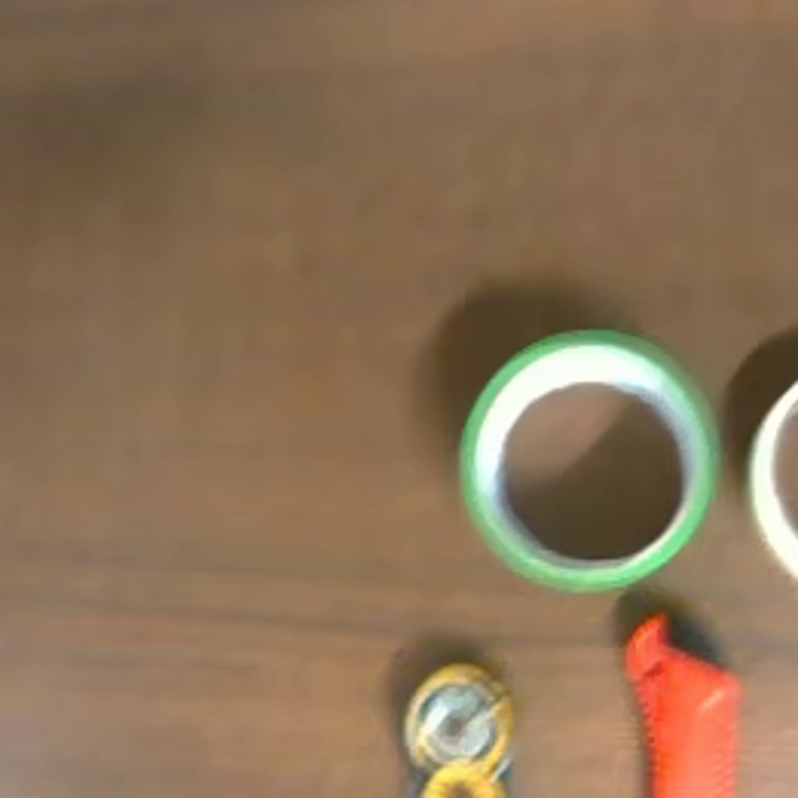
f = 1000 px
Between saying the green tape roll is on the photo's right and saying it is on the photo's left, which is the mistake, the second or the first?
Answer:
The second
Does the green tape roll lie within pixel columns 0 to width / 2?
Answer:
No
